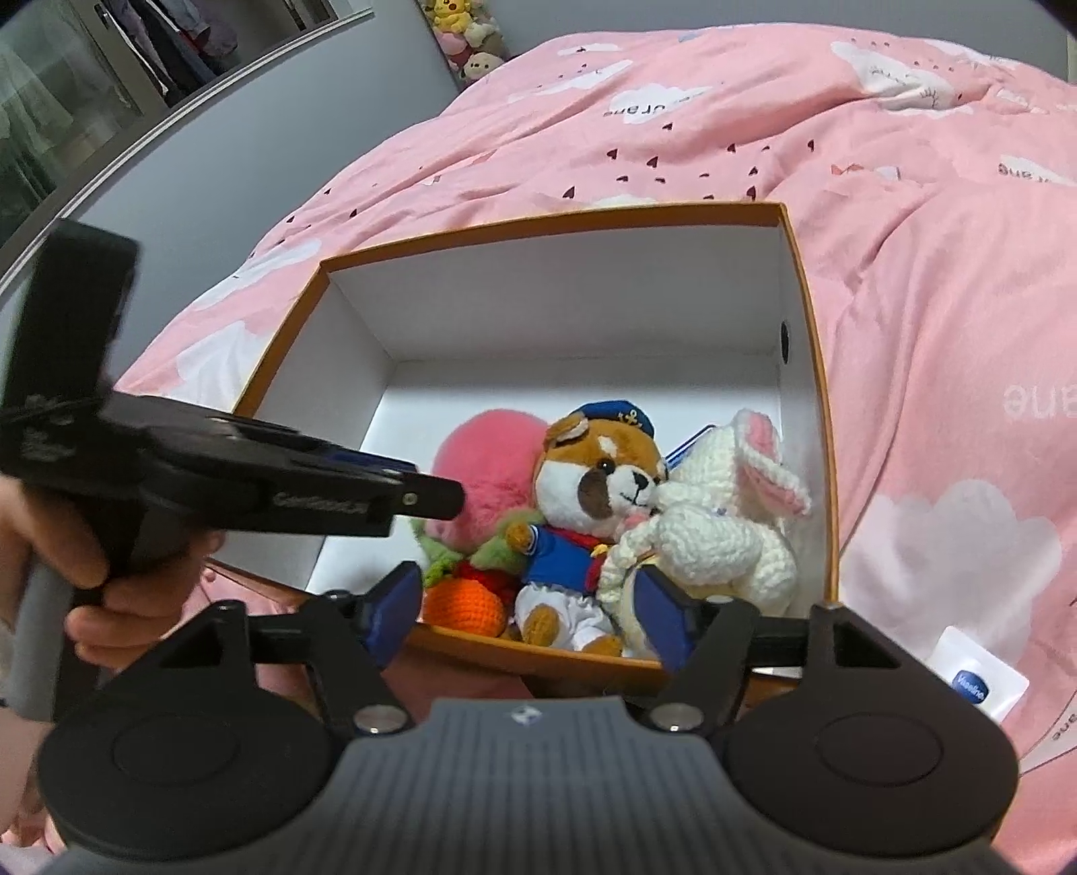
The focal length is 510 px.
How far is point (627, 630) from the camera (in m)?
0.197
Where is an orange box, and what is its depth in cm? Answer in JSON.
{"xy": [538, 228], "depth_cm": 26.0}
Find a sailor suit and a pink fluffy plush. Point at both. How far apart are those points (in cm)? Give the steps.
Sailor suit: pixel (558, 560), depth ≈ 22.4 cm
Pink fluffy plush: pixel (485, 451), depth ≈ 25.4 cm
Offset across the image ≈ 6.0 cm
Depth offset = 25.4 − 22.4 = 3.0 cm
Straight-line distance = √(offset across the image² + depth offset²) = √(6.0² + 3.0²) = 6.7 cm
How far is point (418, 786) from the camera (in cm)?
4.2
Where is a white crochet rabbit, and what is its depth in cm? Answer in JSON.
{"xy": [720, 531], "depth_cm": 16.8}
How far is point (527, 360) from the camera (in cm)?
36.1
